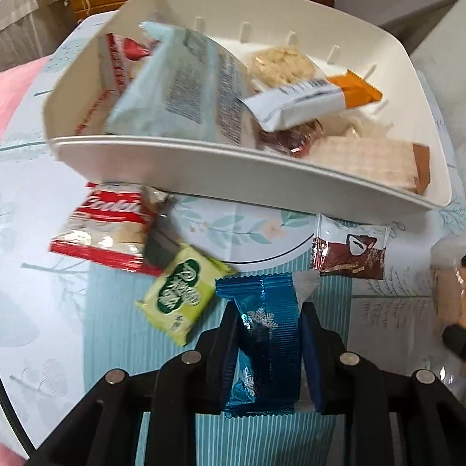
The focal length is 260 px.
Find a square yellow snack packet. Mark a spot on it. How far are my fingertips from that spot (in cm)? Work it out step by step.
Where the fingertips would meet: pixel (265, 312), depth ≈ 13.1 cm
Square yellow snack packet: pixel (183, 290), depth ≈ 17.2 cm
Forward = object depth - fingertip depth = 17.2 - 13.1 = 4.1 cm
Right of the fingertips ≈ -5.8 cm
Down from the fingertips ≈ -0.4 cm
Total distance = √(forward² + right² + down²) = √(4.1² + (-5.8)² + (-0.4)²) = 7.1 cm
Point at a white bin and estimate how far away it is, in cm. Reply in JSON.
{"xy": [128, 159], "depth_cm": 13.3}
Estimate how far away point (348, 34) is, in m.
0.221
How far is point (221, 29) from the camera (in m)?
0.230
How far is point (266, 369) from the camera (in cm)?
10.2
